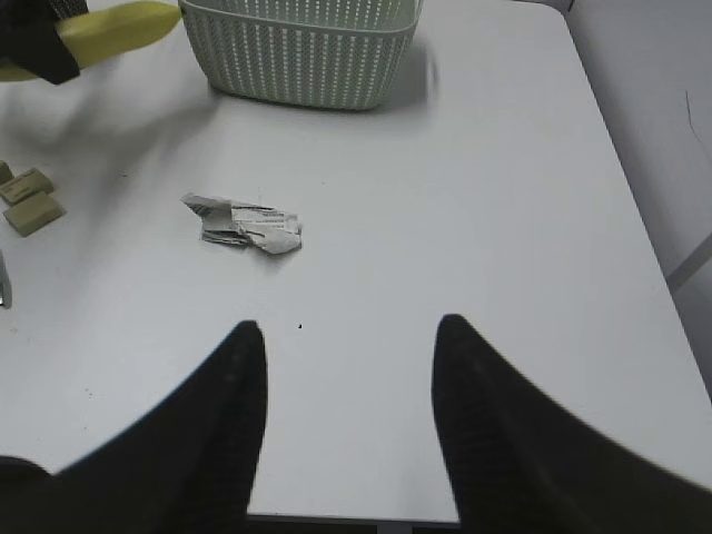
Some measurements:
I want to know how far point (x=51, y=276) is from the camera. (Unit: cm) About 37.4 centimeters.
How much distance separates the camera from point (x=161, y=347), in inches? About 13.8 inches.
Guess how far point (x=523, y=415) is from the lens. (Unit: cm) About 8.0 centimeters.
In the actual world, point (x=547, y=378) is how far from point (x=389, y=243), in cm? About 14.7 centimeters.
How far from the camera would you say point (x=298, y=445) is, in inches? About 12.7 inches.
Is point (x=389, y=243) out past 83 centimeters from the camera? No.
